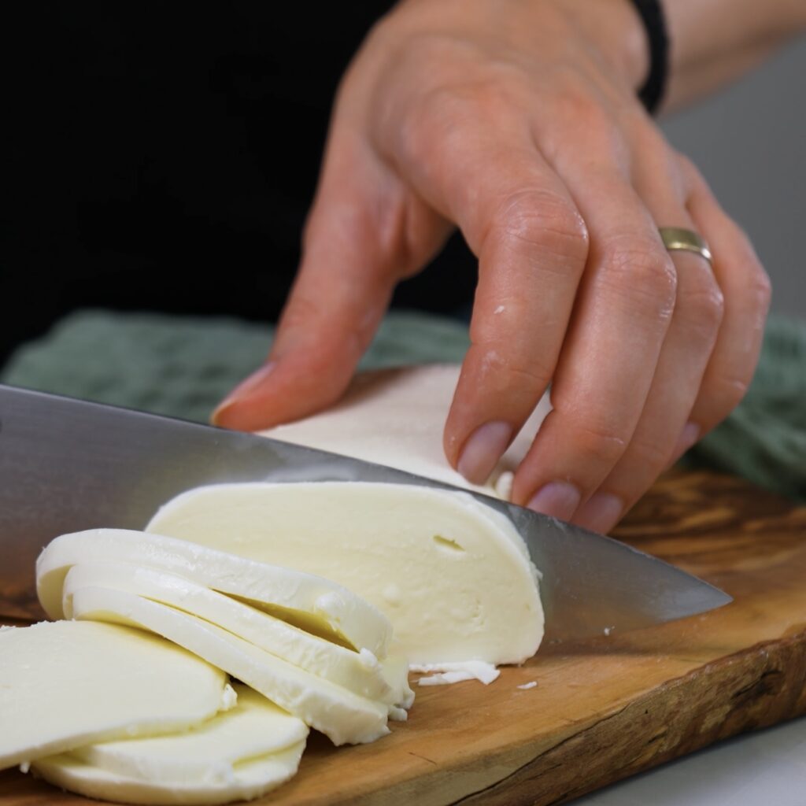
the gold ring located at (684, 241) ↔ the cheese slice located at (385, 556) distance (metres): 0.093
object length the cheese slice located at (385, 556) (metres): 0.074
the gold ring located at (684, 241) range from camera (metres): 0.344
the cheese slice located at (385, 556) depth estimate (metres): 0.317
